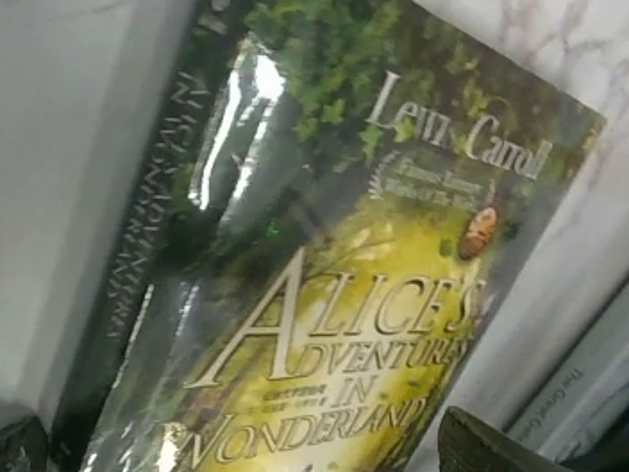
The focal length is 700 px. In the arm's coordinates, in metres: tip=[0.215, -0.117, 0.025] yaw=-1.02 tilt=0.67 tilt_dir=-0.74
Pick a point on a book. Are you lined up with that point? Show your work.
Book: at (285, 345)
Spot straight below the gripper: (212, 396)
Offset right in the image ~ 0.021 m
Offset up in the image ~ 0.005 m
Image right, in the arm's axes = (cos(yaw), sin(yaw)) = (cos(-1.02), sin(-1.02)) = (0.523, -0.852)
Image up, in the arm's axes = (-sin(yaw), cos(yaw)) = (0.852, 0.523)
Move = offset right * image right + offset up * image up = 0.021 * (0.523, -0.852) + 0.005 * (0.852, 0.523) = (0.015, -0.015) m
New position = tip + move = (0.215, -0.117) + (0.015, -0.015) = (0.230, -0.132) m
Distance to move = sqrt(0.015**2 + (-0.015)**2) = 0.021 m
Lined up (within 0.02 m)? 0.021 >= 0.02, so no
